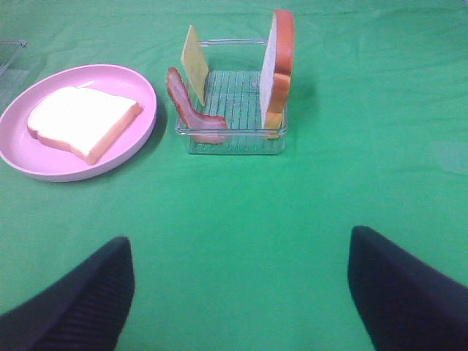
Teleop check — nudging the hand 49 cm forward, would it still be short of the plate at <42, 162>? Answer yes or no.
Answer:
no
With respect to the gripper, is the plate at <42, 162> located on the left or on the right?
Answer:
Left, I think.
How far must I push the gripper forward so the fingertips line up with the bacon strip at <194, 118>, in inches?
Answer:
14.2 in more.
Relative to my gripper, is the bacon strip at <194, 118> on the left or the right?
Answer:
The answer is left.
